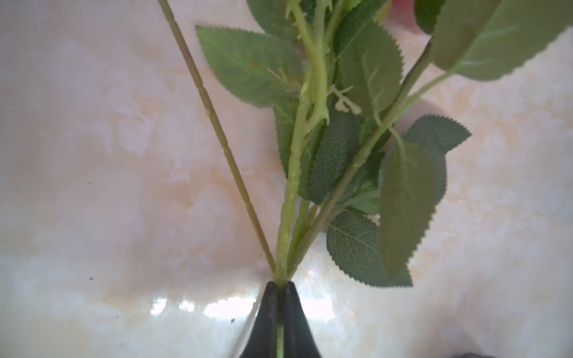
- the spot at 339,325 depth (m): 0.124
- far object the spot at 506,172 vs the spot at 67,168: spot at 506,172
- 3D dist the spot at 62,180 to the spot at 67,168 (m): 0.005
